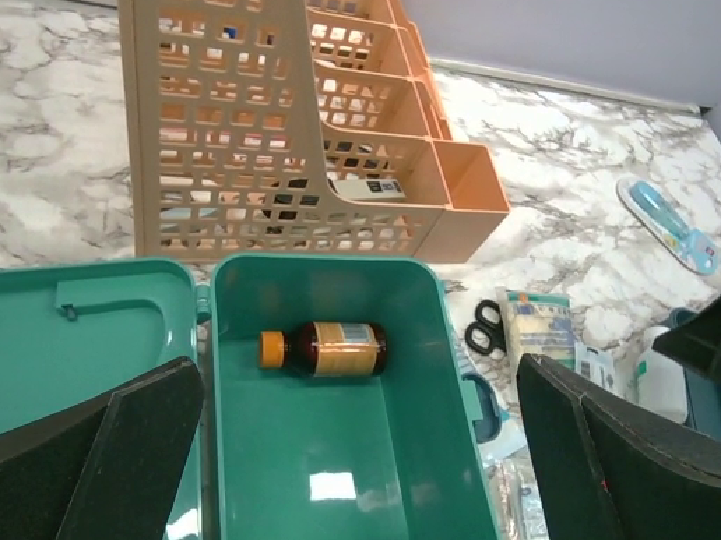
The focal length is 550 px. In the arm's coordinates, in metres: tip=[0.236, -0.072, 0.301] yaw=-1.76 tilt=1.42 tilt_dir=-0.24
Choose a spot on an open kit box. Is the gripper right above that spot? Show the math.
Open kit box: at (354, 529)
Where the gripper would land: (238, 522)
Error right in the picture: about 0.085 m
Error up in the picture: about 0.000 m
Picture right, in the arm's axes = (cos(yaw), sin(yaw)) = (cos(-1.76), sin(-1.76)) = (-0.188, -0.982)
Picture up, in the arm's axes = (-sin(yaw), cos(yaw)) = (0.982, -0.188)
Move = error right * picture right + error up * picture up = 0.085 * (-0.188, -0.982) + 0.000 * (0.982, -0.188) = (-0.016, -0.083) m
New position = tip + move = (0.236, -0.072) + (-0.016, -0.083) = (0.220, -0.155) m
Length of the move = sqrt((-0.016)^2 + (-0.083)^2) = 0.085 m
Lined up (within 0.02 m)? 0.085 >= 0.02, so no
